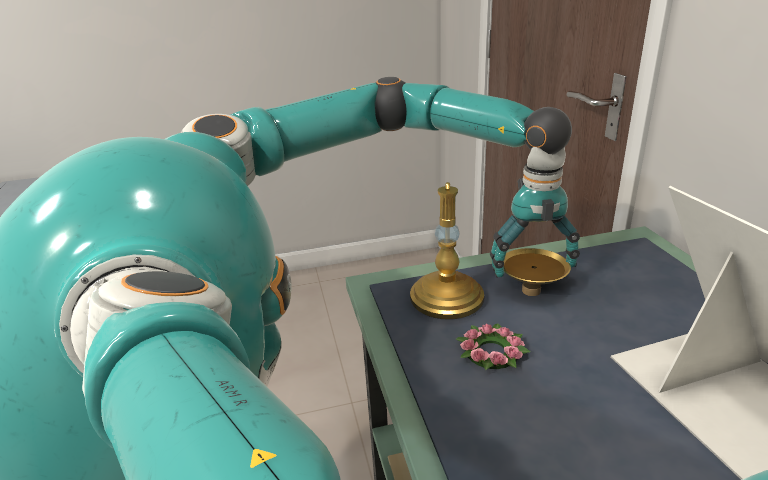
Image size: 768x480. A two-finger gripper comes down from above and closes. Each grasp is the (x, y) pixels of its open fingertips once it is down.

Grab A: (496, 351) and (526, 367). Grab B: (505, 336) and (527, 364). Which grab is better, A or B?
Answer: A

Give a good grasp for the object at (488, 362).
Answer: [[486, 349], [511, 376]]

